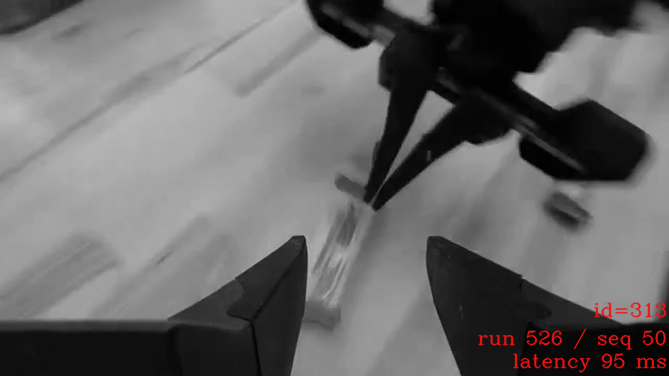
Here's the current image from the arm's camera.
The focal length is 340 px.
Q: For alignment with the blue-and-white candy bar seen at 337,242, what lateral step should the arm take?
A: left by 1.1 cm
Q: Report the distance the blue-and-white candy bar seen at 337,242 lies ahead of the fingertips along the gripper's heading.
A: 8.5 cm
